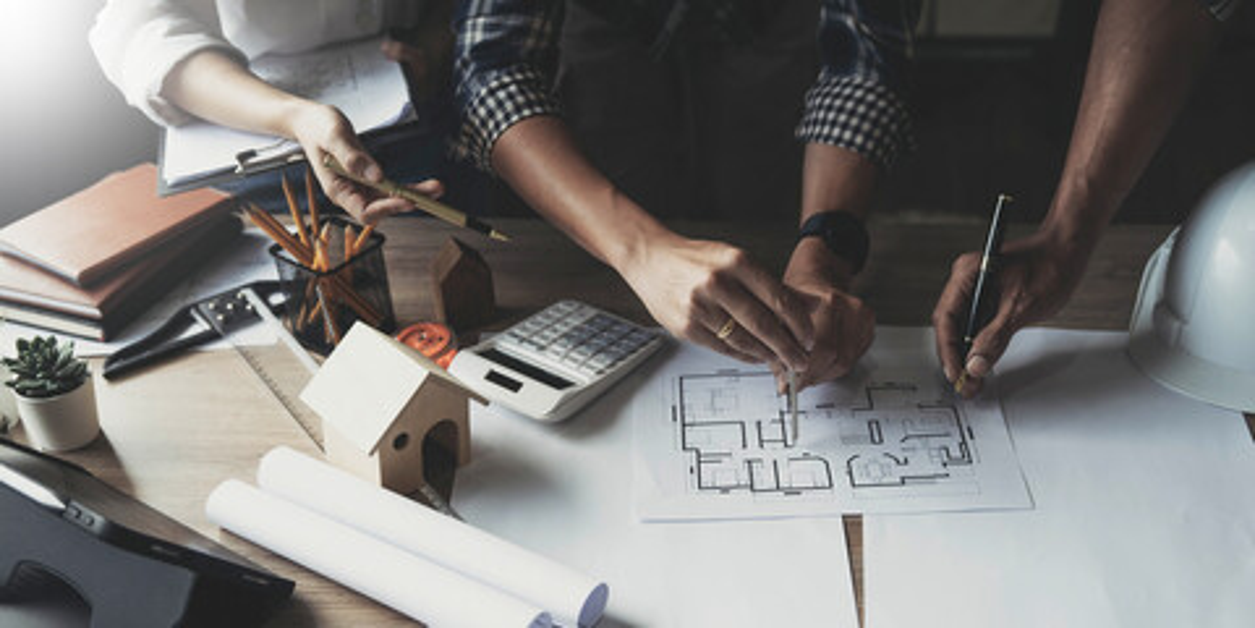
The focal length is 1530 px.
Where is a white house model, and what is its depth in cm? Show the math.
Pixel: (388, 409)
Edges: (325, 362), (461, 464)
Apparent span = sqrt((461 - 325)^2 + (464 - 362)^2) = 170 px
Physical span: about 11.2 cm
Depth = focal length * physical span / apparent span = 1530 * 11.2 / 170 = 100.8 cm
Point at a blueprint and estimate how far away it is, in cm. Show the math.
Pixel: (832, 446)
Edges: (639, 435), (1010, 446)
Apparent span = sqrt((1010 - 639)^2 + (446 - 435)^2) = 371 px
Physical span: about 25.8 cm
Depth = focal length * physical span / apparent span = 1530 * 25.8 / 371 = 106.4 cm
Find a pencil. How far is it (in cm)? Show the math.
Pixel: (417, 200)
Edges: (322, 160), (508, 239)
Apparent span = sqrt((508 - 322)^2 + (239 - 160)^2) = 202 px
Physical span: about 14.8 cm
Depth = focal length * physical span / apparent span = 1530 * 14.8 / 202 = 112.1 cm
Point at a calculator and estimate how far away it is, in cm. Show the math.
Pixel: (555, 359)
Edges: (461, 380), (665, 336)
Apparent span = sqrt((665 - 461)^2 + (380 - 336)^2) = 209 px
Physical span: about 15.3 cm
Depth = focal length * physical span / apparent span = 1530 * 15.3 / 209 = 112.0 cm
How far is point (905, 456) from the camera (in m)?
1.049
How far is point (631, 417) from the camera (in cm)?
109.3
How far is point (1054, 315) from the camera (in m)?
1.193
